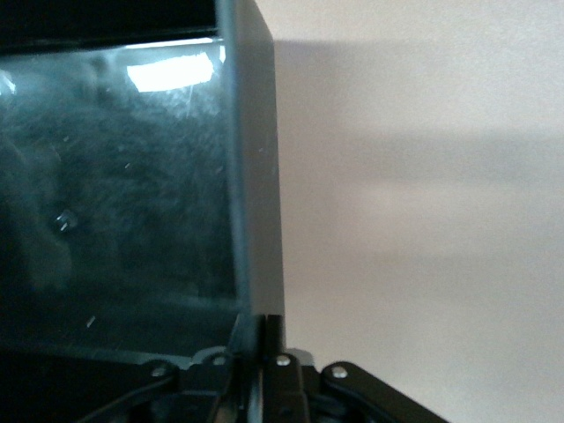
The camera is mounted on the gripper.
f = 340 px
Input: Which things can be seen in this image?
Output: A dark, glossy object with a grey edge, a plain pale surface, and black gripper parts with screws are visible.
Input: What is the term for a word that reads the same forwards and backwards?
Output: A palindrome.
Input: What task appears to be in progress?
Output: The gripper appears to be positioned close to a dark, glossy object, but the exact task is unclear.
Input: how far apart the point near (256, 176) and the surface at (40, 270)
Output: The distance is about 229 millimeters.
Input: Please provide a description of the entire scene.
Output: A dark, glossy object with a smudged surface and a grey edge occupies the left side of the view, and a bright light is reflected near its top. A plain, pale surface with soft shadows fills the right side. Black gripper parts with visible screws extend along the bottom.
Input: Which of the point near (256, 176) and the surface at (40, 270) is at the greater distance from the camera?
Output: Farther: the surface at (40, 270)
